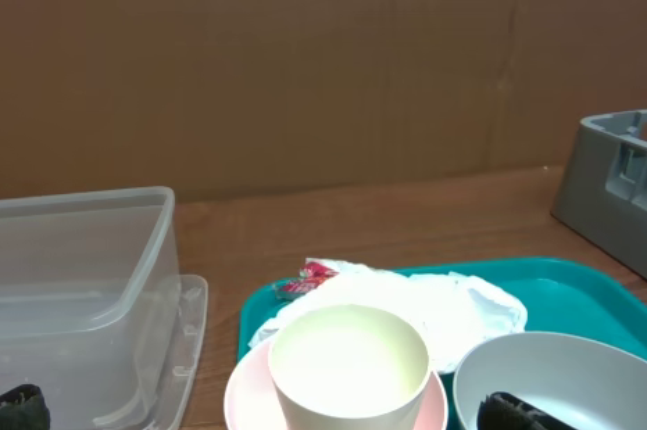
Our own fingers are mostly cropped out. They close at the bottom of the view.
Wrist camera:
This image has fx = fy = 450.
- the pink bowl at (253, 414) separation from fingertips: 16.4 cm
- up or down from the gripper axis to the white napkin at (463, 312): down
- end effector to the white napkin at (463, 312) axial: 20.9 cm
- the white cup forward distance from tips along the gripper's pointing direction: 11.8 cm
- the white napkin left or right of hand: right
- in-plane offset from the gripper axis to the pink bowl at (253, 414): left 0.6 cm, down 11.8 cm
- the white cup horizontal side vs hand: right
